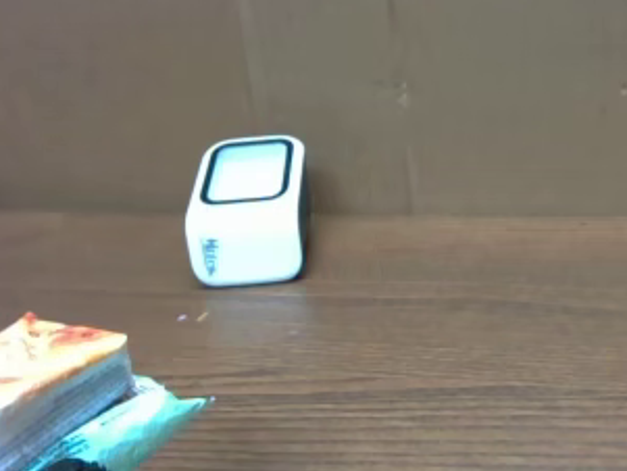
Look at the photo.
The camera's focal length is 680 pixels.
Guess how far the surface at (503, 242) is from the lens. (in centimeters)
It's about 57.0 centimeters away.
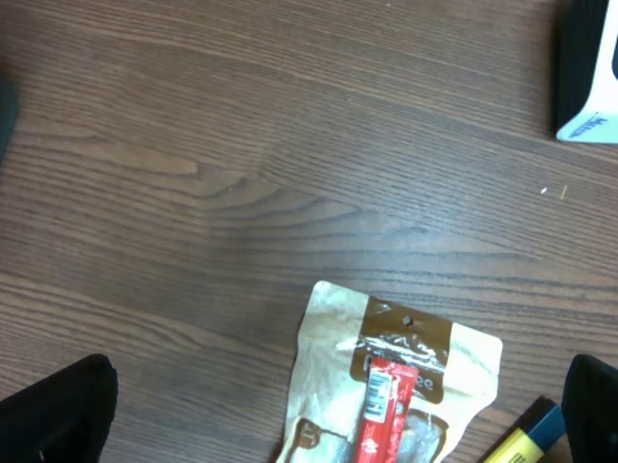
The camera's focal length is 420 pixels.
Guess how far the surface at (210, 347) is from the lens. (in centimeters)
It's about 32.8 centimeters away.
